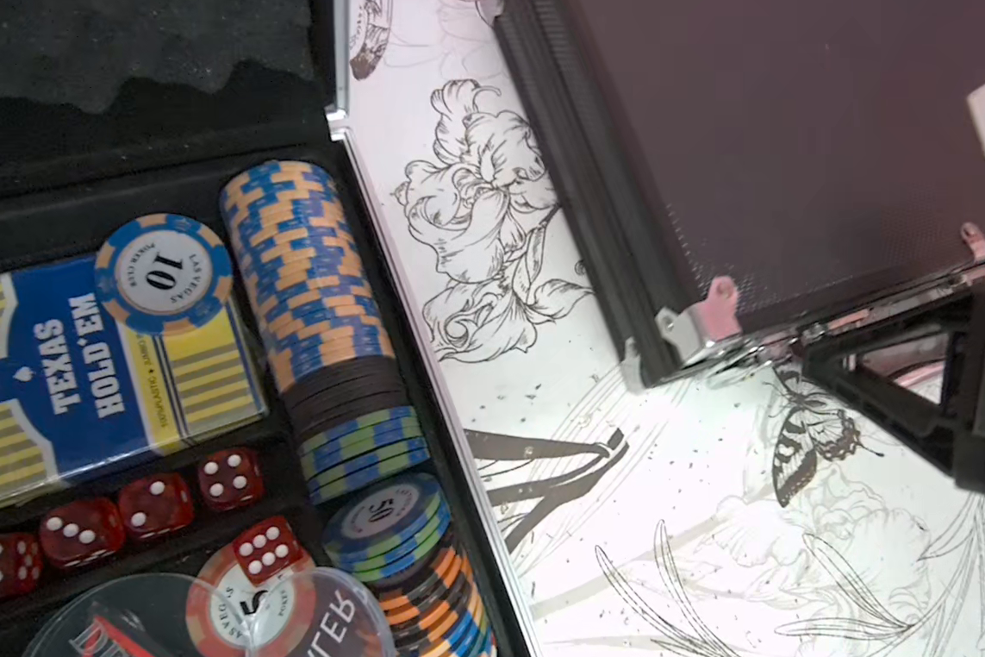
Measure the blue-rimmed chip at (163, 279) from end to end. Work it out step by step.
Actual size ≈ 3.8 cm
Endpoints: (163, 213), (163, 334)
Size in pixels = 334 - 213 = 121 px
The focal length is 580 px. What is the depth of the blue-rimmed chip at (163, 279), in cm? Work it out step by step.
Depth = focal length * actual size / size in pixels = 580 * 3.8 / 121 = 18.2 cm
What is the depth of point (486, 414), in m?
0.233
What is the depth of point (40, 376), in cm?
17.2
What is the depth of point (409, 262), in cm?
24.1
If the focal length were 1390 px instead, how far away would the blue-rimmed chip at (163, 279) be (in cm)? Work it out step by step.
Depth = focal length * actual size / size in pixels = 1390 * 3.8 / 121 = 43.7 cm
